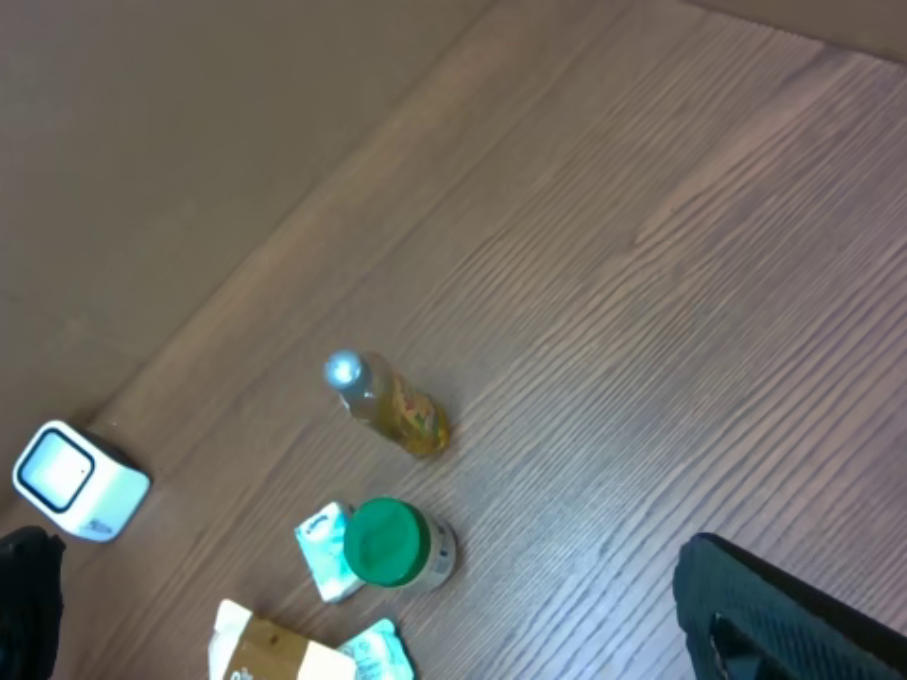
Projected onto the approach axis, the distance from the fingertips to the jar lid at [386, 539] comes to 29.2 centimeters.
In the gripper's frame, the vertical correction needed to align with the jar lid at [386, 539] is 26.5 centimeters down.
